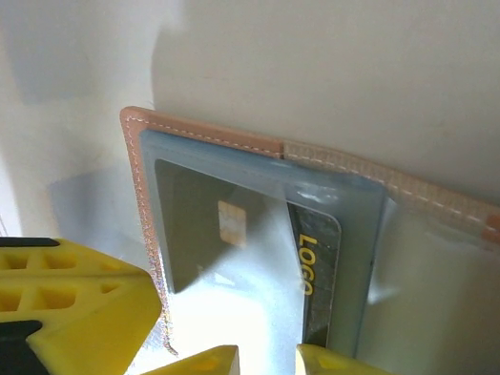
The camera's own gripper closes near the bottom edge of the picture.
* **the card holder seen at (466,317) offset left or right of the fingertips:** 0.04 m right
